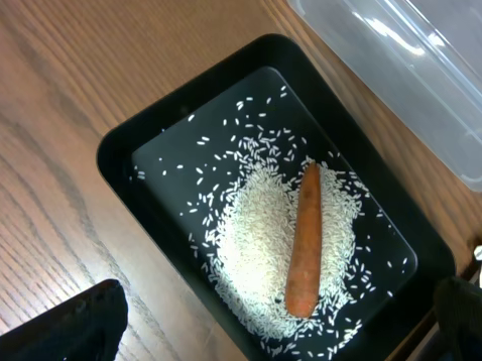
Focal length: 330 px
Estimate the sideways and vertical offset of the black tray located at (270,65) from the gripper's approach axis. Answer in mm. left by 7 and up by 34
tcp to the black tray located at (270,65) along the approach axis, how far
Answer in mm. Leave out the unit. 249
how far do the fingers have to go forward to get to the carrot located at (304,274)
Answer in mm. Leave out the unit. 133
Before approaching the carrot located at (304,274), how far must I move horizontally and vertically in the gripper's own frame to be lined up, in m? right by 0.021 and down by 0.112
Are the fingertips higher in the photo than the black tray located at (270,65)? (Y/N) N.
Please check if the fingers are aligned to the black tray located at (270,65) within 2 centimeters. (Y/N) N.
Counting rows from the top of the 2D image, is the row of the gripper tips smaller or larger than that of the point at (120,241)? Larger.
